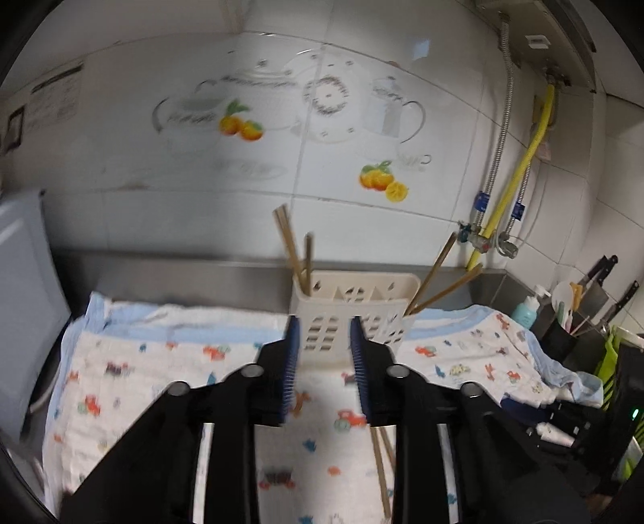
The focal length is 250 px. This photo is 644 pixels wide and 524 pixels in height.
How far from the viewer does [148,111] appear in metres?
0.241

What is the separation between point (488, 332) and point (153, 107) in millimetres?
819

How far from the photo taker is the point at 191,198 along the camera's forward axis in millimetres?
329

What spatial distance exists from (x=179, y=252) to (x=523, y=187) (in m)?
0.745

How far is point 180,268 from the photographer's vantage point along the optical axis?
0.347m

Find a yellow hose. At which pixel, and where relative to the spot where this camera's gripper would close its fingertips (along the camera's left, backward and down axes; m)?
(519, 169), offset (-0.419, -0.253, -0.231)

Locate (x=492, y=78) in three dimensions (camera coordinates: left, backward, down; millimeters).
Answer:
(-361, -331, -392)

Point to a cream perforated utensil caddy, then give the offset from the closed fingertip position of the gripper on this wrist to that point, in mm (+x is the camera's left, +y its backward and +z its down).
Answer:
[341, 310], offset (-20, -167, 26)

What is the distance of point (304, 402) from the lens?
30.0 centimetres

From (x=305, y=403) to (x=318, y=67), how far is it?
1.562ft

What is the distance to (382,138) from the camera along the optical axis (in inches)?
14.14

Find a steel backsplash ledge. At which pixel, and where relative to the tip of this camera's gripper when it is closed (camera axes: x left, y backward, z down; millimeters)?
(201, 274), offset (197, -232, -13)

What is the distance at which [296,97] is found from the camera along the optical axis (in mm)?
298

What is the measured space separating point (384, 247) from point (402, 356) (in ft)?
0.680

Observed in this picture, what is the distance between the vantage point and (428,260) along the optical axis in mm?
513

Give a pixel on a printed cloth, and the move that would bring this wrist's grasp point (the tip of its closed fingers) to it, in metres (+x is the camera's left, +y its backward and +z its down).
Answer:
[161, 382], offset (0.228, -0.129, 0.135)

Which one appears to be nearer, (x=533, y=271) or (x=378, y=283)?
(x=378, y=283)

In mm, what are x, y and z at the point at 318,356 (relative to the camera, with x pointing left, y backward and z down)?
(8, -340, 138)

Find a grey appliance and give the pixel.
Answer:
[24, 290]

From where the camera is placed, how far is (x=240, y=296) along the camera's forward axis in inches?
15.66

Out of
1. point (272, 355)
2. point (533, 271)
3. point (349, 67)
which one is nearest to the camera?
point (272, 355)

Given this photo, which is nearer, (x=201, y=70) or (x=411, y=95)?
(x=201, y=70)
